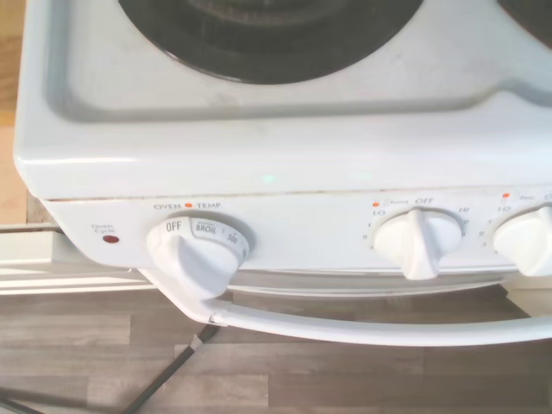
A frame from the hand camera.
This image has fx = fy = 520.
How much is the width of the oven knob at (197, 250)?
1. 114 millimetres
2. 57 millimetres
Answer: 2
Depth estimate for the oven knob at (197, 250), please.
1. 300 millimetres
2. 203 millimetres
Answer: 1
Which is nearer to the camera, would you say: the burner knob at (420, 242) or the oven-door handle?
1. the burner knob
2. the oven-door handle
Answer: 1
dist the oven knob at (197, 250) to the red light at (109, 237)?
1. 112 millimetres
2. 33 millimetres
3. 208 millimetres
4. 61 millimetres
Answer: 4
What depth does the camera see the red light at?
1. 3140 millimetres
2. 685 millimetres
3. 320 millimetres
4. 1466 millimetres
Answer: 3
